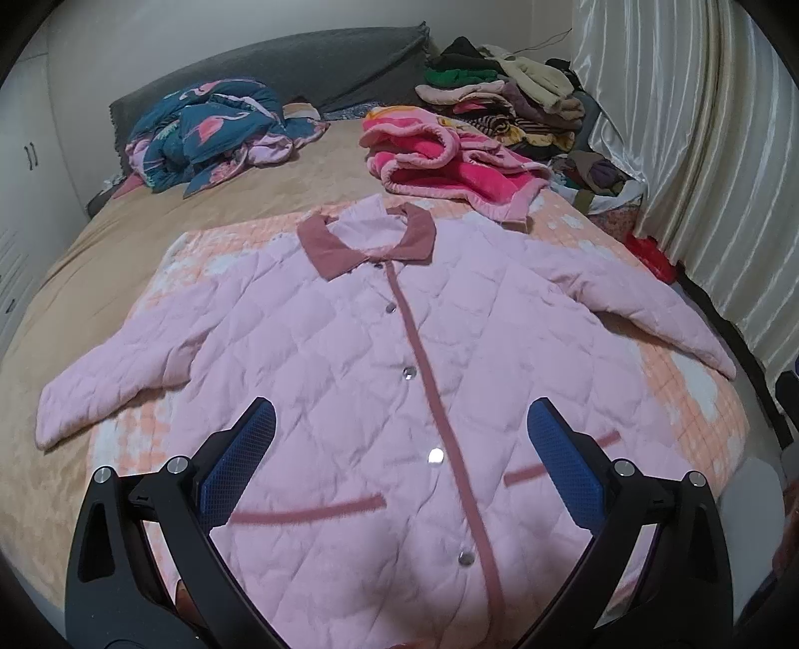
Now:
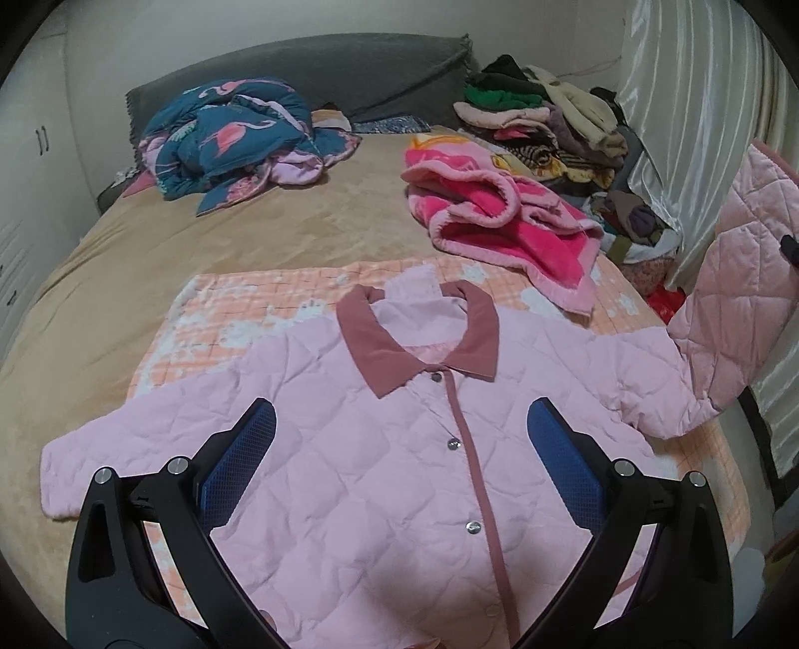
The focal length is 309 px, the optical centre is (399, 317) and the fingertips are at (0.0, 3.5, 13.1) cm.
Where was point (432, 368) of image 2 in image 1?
[374, 259]
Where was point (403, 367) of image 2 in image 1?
[349, 259]
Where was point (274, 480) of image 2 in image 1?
[237, 345]
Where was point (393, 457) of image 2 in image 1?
[338, 321]
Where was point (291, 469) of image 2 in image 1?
[252, 336]
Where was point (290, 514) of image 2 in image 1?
[247, 370]
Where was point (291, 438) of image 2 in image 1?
[254, 314]
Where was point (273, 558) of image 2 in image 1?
[226, 407]
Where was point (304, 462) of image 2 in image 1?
[263, 330]
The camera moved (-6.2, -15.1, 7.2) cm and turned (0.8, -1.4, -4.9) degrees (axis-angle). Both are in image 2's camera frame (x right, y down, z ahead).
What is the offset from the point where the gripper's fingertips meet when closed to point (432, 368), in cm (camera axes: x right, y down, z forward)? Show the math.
Match in image 1: (374, 259)
Lens distortion: small
Without the rotation = (374, 259) rotated by (-0.8, 1.4, 4.9) degrees = (386, 262)
Shift in y = 262 - 368 = -106 px
Pixels from centre = 262 - 317 = -55 px
Depth = (focal length * move down - pixels from centre * move ahead) / shift = (309 * (-15.1) - (-55) * 7.2) / (-106) = (-4665.9 - (-396)) / (-106) = -4269.9 / (-106) = 40.3 cm
Right of the camera = (x - centre x) * depth / focal length = (432 - 399) * 40.3 / 309 = 4.3 cm
Down from the camera = (y - centre y) * depth / focal length = (368 - 317) * 40.3 / 309 = 6.7 cm
Offset = (right, down, depth) - fingertips = (4.3, 6.7, 40.3) - (0.0, 3.5, 13.1) = (4.3, 3.2, 27.2) cm
If I closed now, would that point be between the fingertips? no
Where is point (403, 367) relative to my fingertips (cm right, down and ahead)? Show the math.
Match in image 1: (349, 259)
Lens distortion: small
Without the rotation = (349, 259) rotated by (-0.8, 1.4, 4.9) degrees = (362, 260)
Shift in y = 260 - 367 = -107 px
Pixels from centre = 260 - 317 = -57 px
Depth = (focal length * move down - pixels from centre * move ahead) / shift = (309 * (-15.1) - (-57) * 7.2) / (-107) = (-4665.9 - (-410.4)) / (-107) = -4255.5 / (-107) = 39.8 cm
Right of the camera = (x - centre x) * depth / focal length = (403 - 399) * 39.8 / 309 = 0.5 cm
Down from the camera = (y - centre y) * depth / focal length = (367 - 317) * 39.8 / 309 = 6.4 cm
Offset = (right, down, depth) - fingertips = (0.5, 6.4, 39.8) - (0.0, 3.5, 13.1) = (0.5, 2.9, 26.7) cm
If I closed now, would that point be between the fingertips? no
